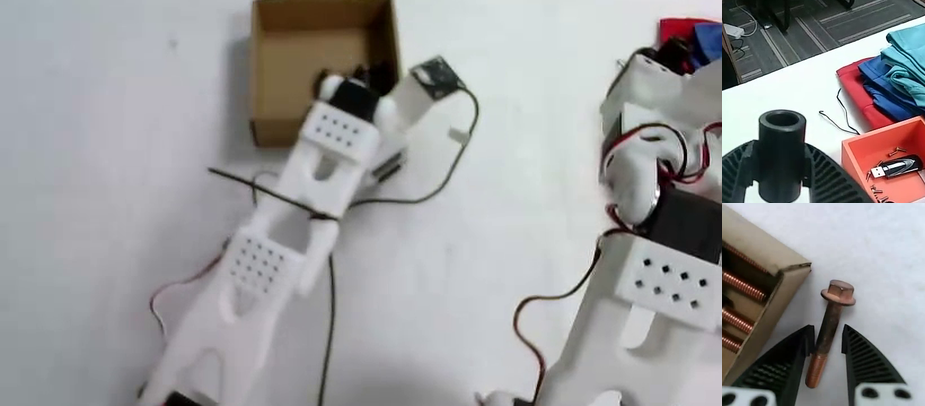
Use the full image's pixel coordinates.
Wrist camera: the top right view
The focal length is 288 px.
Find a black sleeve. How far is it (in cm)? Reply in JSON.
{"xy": [781, 146], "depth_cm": 12.0}
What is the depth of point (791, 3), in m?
2.105
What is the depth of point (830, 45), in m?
1.737
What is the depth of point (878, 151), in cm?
36.3
